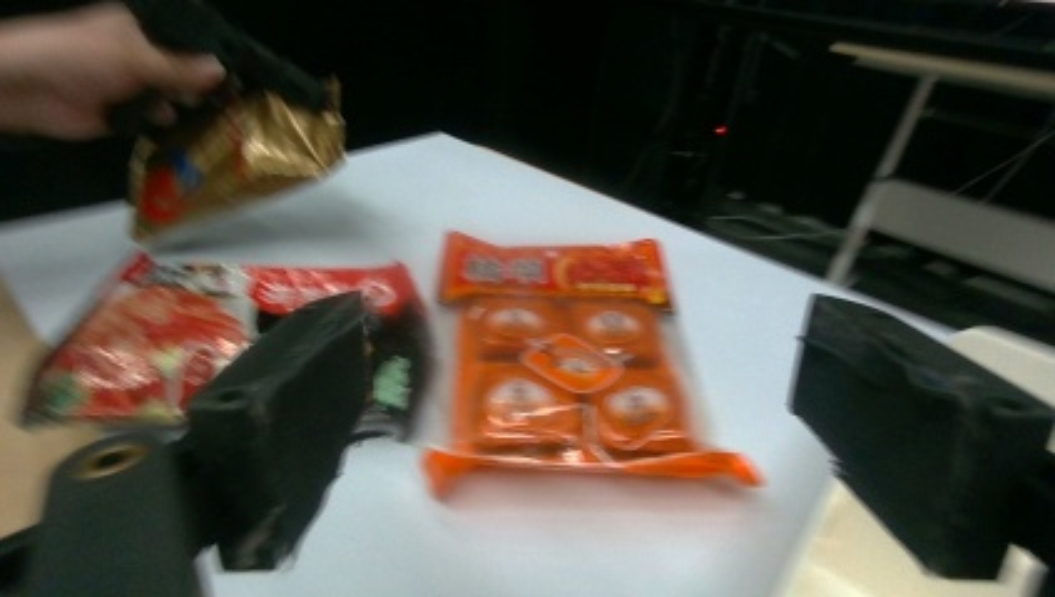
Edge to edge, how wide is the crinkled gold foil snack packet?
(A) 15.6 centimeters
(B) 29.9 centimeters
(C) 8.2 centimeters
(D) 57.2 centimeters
C
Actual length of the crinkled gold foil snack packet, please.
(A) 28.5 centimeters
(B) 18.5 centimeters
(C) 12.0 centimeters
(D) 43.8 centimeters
B
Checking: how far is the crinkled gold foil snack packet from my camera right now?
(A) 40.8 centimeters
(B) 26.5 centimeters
A
